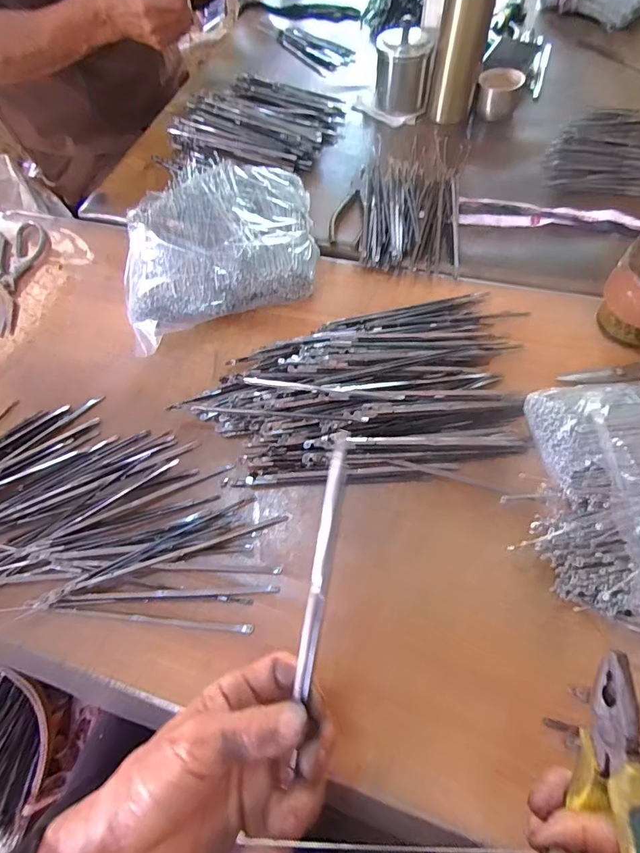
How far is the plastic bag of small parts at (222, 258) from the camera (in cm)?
50.6
